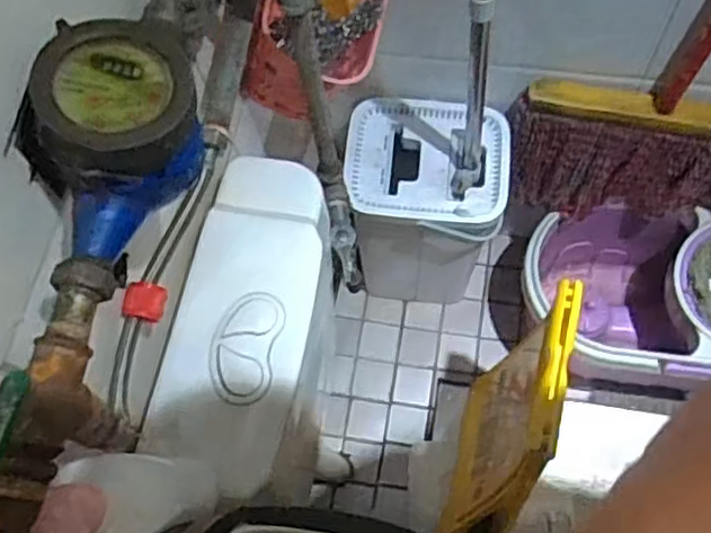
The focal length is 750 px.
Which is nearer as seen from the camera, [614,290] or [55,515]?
[55,515]

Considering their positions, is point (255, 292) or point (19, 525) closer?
point (19, 525)

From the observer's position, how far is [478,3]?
0.71 metres

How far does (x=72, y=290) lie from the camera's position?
0.40 m

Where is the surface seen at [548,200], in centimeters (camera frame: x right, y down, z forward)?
(31.5, -10.9, 121.4)

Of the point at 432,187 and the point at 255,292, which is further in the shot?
the point at 432,187

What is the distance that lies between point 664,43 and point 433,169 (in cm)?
33.9

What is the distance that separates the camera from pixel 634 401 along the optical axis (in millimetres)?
1376

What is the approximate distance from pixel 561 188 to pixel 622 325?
1.201 feet

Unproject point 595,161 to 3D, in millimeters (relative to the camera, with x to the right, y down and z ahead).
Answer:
(347, -152, 1071)

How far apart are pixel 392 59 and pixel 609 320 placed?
671mm

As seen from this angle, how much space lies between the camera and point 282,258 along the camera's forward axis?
662 millimetres

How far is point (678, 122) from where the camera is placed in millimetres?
962

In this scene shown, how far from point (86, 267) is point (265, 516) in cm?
18.0

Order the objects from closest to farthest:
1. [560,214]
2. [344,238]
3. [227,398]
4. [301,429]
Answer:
[227,398], [344,238], [560,214], [301,429]

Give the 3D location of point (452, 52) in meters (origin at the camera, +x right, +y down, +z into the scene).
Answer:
(0.131, -0.290, 1.014)

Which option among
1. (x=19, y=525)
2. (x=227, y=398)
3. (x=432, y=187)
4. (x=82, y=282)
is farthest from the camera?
(x=432, y=187)

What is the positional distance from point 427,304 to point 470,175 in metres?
0.45

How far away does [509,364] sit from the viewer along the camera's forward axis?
1.17 m

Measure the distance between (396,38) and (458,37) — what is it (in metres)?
0.08

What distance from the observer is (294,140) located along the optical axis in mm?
968

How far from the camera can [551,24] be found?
949 mm

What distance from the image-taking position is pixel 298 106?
0.78 meters
